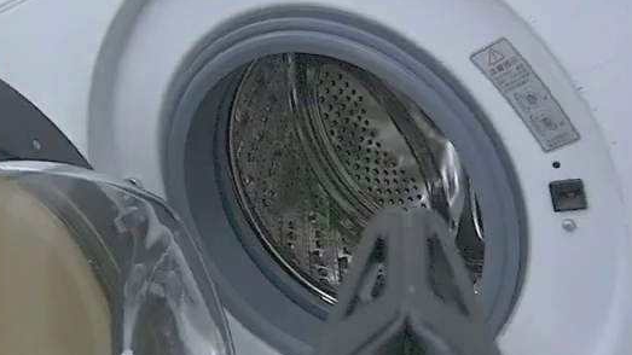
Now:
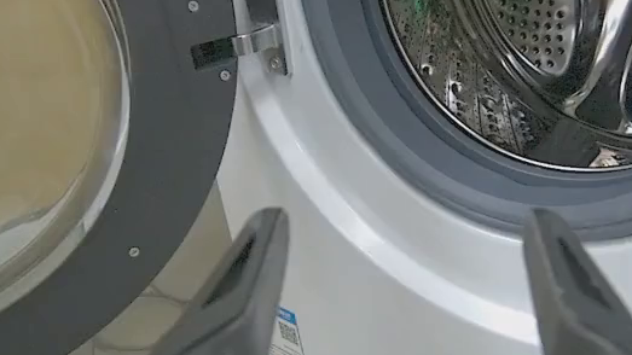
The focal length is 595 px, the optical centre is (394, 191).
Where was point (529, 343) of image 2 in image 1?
out of view
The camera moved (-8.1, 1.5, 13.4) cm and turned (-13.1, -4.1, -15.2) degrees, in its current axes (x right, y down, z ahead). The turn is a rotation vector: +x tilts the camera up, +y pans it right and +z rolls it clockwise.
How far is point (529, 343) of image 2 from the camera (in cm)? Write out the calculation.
Same point in image 1: out of view, so can't triangulate
Estimated depth ~ 44.2 cm
